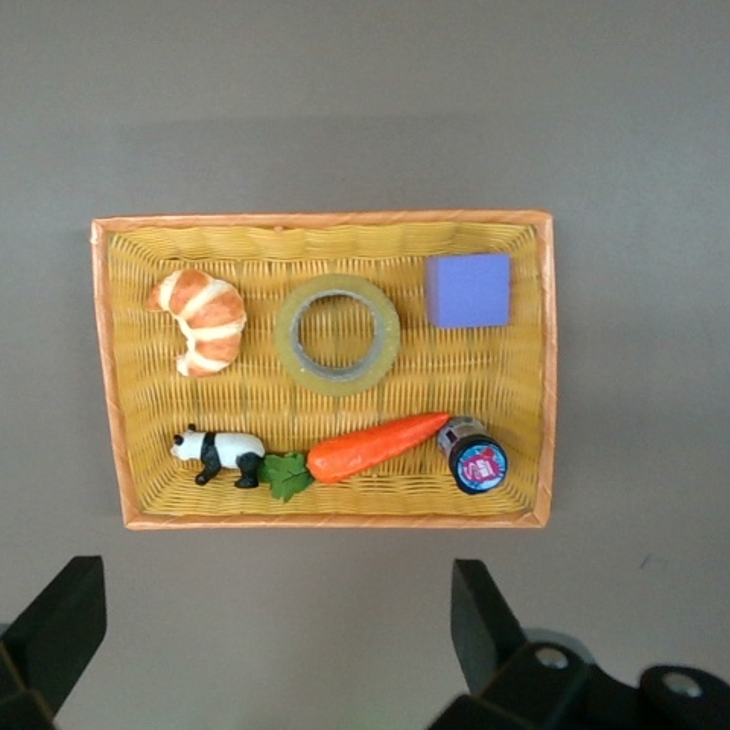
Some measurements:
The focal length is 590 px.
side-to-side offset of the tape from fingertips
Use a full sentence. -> The sideways correction needed to align the end effector with the tape is 0.9 inches right.
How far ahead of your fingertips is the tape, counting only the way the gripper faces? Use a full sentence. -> Only counting the approach direction, the tape is forward of the fingertip plane by 14.6 inches.
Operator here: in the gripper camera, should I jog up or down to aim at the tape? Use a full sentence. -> To line up on the tape, the camera view shows the gripper should go up.
